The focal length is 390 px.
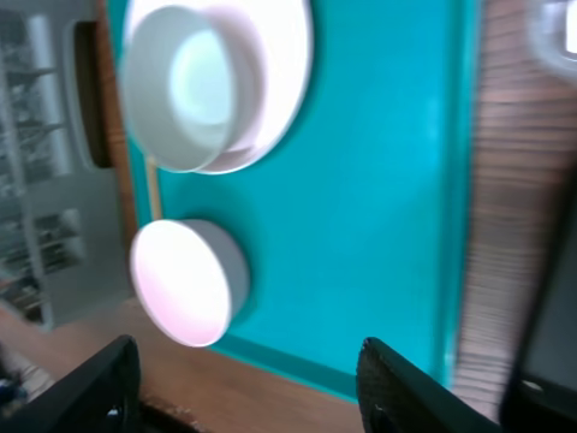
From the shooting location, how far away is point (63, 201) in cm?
37.7

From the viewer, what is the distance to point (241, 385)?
0.41 m

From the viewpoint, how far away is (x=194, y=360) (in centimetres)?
43.6

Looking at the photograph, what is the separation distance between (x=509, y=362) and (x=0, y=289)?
554mm

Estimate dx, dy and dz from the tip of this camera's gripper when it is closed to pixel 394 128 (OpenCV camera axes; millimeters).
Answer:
(79, -92, 168)

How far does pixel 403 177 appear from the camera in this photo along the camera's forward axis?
0.880 feet

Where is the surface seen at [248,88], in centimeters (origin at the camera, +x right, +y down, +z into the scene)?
(-3.0, -9.4, 28.3)

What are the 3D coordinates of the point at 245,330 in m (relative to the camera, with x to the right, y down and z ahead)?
(-0.043, 0.111, 0.380)

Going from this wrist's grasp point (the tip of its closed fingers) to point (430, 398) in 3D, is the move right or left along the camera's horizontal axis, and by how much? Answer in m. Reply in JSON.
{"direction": "right", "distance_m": 0.034}

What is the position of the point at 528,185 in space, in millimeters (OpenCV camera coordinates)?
(135, -18, 236)

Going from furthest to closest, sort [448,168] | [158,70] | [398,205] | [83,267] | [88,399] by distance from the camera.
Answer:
[83,267] → [158,70] → [398,205] → [448,168] → [88,399]

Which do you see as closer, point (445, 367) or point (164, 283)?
point (445, 367)

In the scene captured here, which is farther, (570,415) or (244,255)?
(244,255)

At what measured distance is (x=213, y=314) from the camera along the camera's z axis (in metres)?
0.36

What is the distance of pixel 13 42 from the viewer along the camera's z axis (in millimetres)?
325

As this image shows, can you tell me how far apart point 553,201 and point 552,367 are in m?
0.10

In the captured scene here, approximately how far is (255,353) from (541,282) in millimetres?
239

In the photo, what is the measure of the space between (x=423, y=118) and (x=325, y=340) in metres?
0.19

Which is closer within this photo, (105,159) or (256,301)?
(256,301)

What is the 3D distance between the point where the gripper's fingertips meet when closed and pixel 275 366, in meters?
0.28

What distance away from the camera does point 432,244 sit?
0.886 ft

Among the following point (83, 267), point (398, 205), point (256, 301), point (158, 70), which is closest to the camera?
point (398, 205)

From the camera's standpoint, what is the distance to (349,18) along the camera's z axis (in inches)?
10.20

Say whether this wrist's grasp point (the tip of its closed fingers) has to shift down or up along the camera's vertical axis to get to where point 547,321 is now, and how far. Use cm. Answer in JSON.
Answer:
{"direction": "down", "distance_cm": 2.8}

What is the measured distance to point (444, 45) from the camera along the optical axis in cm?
23.7

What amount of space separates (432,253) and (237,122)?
0.528 ft

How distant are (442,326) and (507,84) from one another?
0.16 m
